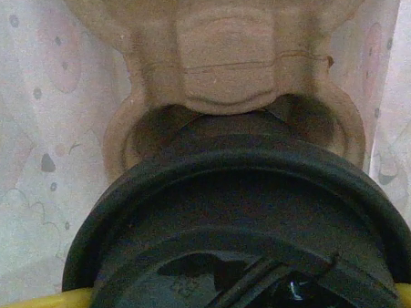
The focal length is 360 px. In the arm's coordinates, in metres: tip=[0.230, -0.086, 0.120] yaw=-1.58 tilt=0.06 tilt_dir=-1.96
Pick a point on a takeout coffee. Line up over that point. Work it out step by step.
Takeout coffee: at (242, 284)
Where the gripper would land: (235, 299)
Error right in the image ≈ 0.001 m
Error up in the image ≈ 0.018 m
Image right, in the arm's axes = (cos(yaw), sin(yaw)) = (cos(-1.58), sin(-1.58)) = (-0.009, -1.000)
Image up, in the arm's axes = (-sin(yaw), cos(yaw)) = (1.000, -0.009)
Move = error right × image right + error up × image up = 0.001 × (-0.009, -1.000) + 0.018 × (1.000, -0.009) = (0.018, -0.001) m
Goal = tip + move = (0.230, -0.086) + (0.018, -0.001) = (0.248, -0.087) m
Length of the move = √(0.018² + (-0.001)²) = 0.018 m
Already lined up (within 0.02 m)? 0.018 < 0.02, so yes
